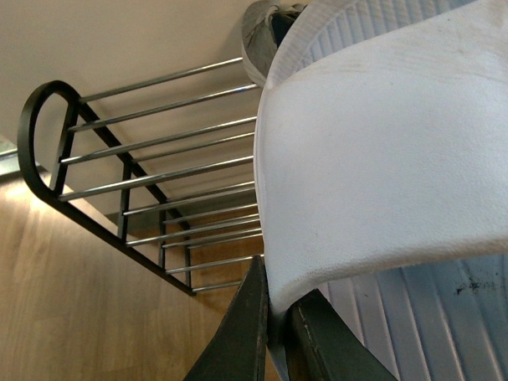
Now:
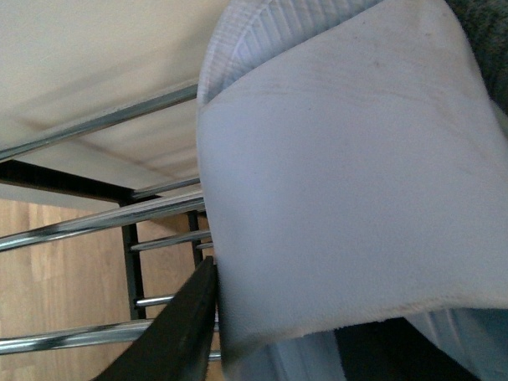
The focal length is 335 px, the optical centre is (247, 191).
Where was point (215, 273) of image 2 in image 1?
on the gripper
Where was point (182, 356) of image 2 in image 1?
on the gripper
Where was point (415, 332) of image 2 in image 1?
on the gripper
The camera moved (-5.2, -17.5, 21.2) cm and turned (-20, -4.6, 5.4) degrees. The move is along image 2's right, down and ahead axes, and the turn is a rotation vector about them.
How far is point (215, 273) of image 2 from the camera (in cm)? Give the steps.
In image 1: it moves with the camera, so can't triangulate
Depth by eye ≈ 8.7 cm
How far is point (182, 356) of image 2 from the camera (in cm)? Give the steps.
In image 1: it moves with the camera, so can't triangulate
Depth by eye ≈ 6.4 cm
